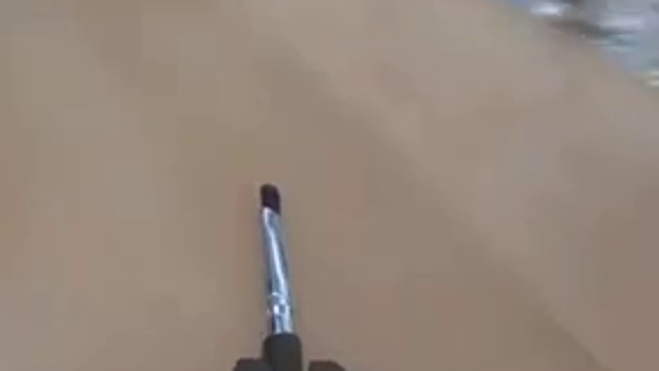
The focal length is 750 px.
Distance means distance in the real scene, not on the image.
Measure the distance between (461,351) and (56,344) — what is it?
6.7 centimetres

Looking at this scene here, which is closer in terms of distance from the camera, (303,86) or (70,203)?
(70,203)

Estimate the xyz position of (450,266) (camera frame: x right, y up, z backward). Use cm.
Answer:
(2.1, -1.5, -13.8)

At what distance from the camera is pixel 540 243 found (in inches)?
5.70

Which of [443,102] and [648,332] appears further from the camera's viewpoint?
[443,102]

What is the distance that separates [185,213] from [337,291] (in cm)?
3.3

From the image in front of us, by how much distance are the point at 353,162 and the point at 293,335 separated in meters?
0.047

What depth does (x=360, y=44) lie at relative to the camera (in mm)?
184

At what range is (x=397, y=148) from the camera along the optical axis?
159 millimetres

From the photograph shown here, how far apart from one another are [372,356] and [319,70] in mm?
76

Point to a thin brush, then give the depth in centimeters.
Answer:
[273, 266], 13.2 centimeters

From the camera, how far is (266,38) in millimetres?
183

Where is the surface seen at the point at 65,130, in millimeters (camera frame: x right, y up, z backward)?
(-56, 12, -153)

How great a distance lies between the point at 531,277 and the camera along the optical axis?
0.139 meters

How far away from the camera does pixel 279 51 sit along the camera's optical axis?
7.06 inches

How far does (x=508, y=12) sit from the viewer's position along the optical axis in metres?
0.198

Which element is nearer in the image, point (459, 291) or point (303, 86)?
point (459, 291)

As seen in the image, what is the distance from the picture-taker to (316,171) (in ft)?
0.498
